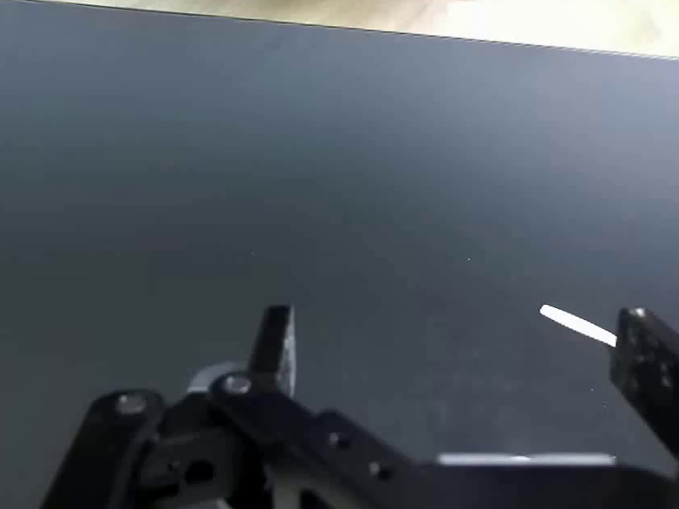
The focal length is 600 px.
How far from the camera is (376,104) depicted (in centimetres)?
57.2

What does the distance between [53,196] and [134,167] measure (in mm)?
86

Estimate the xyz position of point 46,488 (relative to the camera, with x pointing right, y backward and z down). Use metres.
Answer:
(-0.338, -0.689, 0.271)

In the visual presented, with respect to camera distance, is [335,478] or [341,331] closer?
[335,478]

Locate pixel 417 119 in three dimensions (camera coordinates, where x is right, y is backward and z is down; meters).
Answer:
(0.075, -0.576, -0.131)

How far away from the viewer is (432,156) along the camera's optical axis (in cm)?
58.6

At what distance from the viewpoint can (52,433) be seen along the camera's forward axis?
2.194 feet

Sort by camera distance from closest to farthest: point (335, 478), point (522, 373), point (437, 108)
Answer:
1. point (335, 478)
2. point (437, 108)
3. point (522, 373)

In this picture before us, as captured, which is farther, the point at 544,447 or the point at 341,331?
the point at 544,447

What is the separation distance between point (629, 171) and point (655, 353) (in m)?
0.517

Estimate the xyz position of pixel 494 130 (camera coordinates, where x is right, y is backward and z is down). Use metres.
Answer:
(0.151, -0.581, -0.121)

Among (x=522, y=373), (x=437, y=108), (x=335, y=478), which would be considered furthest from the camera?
(x=522, y=373)

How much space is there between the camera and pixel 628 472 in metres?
0.094

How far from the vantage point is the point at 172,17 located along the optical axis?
1.789 feet

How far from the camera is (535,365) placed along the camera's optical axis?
0.653m

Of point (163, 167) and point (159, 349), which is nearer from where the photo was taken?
point (163, 167)

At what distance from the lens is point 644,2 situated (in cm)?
124.2

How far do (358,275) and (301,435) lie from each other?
20.82 inches

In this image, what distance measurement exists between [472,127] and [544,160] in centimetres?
8.1

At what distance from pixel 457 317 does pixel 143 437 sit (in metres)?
0.561

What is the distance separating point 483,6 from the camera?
1.244 m

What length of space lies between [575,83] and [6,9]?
1.733 ft

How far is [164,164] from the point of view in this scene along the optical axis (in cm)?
58.4
